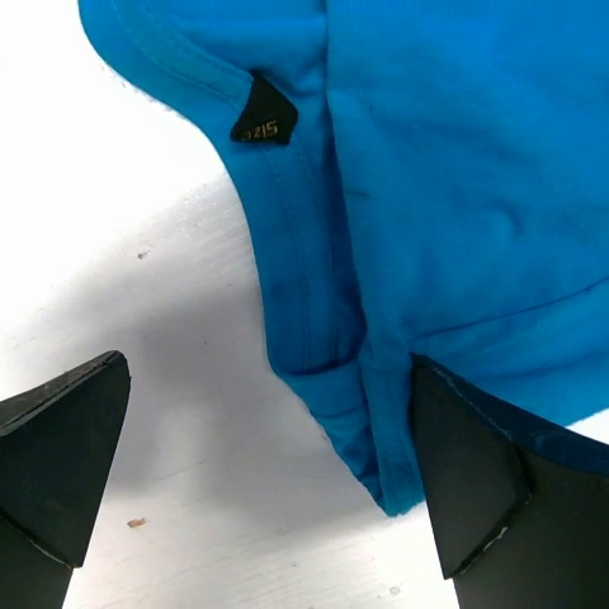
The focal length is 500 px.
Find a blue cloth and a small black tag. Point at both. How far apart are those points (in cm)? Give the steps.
Blue cloth: pixel (476, 203), depth: about 13.8 cm
Small black tag: pixel (268, 119), depth: about 12.7 cm
Difference across the image: about 6.1 cm
Depth difference = 13.8 - 12.7 = 1.1 cm
Distance = sqrt(difference across the image^2 + depth difference^2) = sqrt(6.1^2 + 1.1^2) = 6.2 cm
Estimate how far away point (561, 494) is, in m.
0.07
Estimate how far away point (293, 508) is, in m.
0.18
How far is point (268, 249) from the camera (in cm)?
14.4
